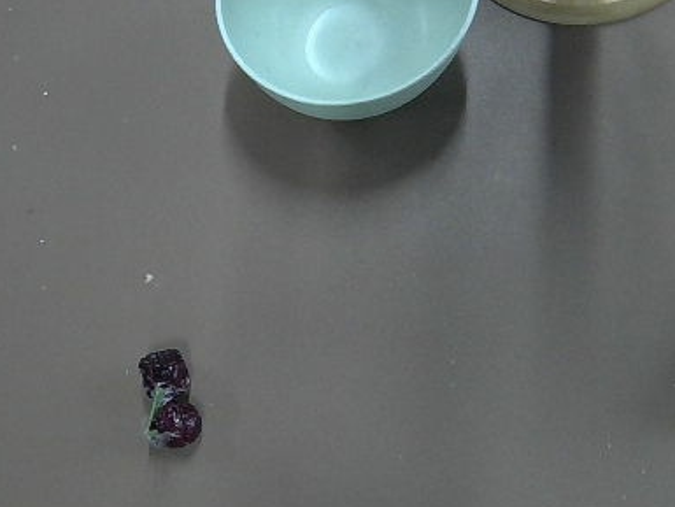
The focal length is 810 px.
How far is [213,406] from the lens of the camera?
416 mm

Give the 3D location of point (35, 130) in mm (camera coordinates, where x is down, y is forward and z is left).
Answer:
(-73, 479, 180)

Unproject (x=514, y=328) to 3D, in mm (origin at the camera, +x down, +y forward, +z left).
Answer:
(38, 411, -88)

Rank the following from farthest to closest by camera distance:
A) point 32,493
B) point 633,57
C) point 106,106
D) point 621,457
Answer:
point 106,106 > point 633,57 > point 32,493 > point 621,457

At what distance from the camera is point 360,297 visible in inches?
16.72

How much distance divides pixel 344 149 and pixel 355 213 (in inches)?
1.48

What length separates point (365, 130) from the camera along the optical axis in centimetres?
45.3

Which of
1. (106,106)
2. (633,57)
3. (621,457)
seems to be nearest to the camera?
(621,457)

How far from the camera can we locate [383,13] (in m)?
0.46

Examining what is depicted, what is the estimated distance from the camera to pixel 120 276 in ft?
1.46

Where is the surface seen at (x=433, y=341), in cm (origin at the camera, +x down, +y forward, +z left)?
(4.5, 41.3, -4.9)

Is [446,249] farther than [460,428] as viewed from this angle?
Yes

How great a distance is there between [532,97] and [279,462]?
235 millimetres

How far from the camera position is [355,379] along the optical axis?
412 mm

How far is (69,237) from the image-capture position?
455 millimetres

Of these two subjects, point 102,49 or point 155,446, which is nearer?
point 155,446

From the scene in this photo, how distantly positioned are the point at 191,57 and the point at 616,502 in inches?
13.08

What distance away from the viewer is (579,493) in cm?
38.4

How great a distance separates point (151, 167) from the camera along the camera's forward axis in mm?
462

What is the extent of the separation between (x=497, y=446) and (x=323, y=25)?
248 millimetres

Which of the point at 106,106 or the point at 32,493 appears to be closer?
the point at 32,493

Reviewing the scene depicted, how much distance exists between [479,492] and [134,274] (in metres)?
0.21

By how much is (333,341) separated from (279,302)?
3.6 centimetres
